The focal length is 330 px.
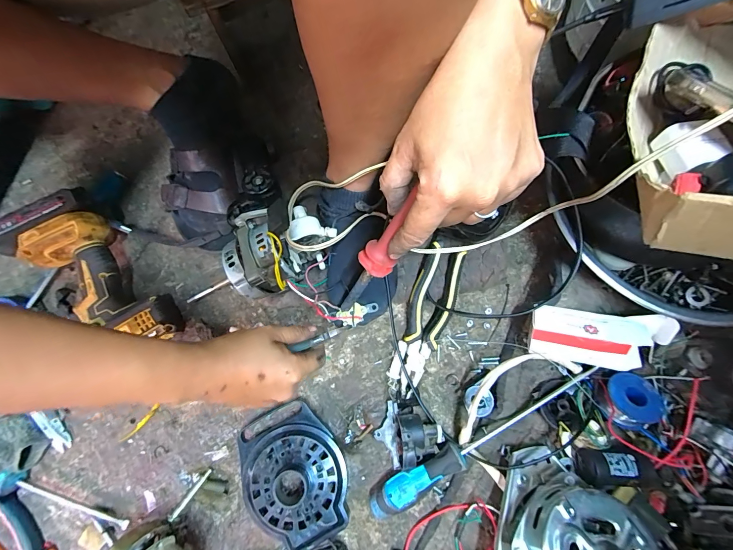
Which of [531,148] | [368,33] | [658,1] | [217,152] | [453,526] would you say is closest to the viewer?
[368,33]

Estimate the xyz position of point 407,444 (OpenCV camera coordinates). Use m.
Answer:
(0.043, 0.178, 0.352)

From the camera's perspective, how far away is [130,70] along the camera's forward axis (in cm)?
36.2

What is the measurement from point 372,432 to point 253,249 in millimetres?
254

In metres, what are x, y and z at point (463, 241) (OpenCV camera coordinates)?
(0.125, -0.044, 0.432)

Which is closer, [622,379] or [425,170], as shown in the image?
[425,170]

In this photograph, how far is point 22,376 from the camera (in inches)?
7.69

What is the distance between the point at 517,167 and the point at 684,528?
41.5 cm

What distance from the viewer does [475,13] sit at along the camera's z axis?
0.594 feet

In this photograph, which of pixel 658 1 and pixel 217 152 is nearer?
pixel 658 1

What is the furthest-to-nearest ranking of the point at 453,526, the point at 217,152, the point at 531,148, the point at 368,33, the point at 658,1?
the point at 217,152 > the point at 453,526 > the point at 658,1 > the point at 531,148 > the point at 368,33

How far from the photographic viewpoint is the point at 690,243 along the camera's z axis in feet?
0.83

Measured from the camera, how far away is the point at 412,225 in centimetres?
21.9

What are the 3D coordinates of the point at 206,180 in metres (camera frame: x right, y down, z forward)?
(-0.212, -0.125, 0.442)

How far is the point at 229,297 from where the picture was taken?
454 mm

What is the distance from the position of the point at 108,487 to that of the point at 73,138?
1.700ft

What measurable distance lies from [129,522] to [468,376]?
420 mm

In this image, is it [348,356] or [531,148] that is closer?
[531,148]

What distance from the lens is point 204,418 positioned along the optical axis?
0.41 meters

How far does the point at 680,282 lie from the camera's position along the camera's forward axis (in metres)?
0.36

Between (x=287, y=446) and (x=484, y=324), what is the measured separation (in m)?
0.28

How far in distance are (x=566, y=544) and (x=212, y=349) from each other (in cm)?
34.1

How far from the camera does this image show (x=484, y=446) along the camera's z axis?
38.7 centimetres
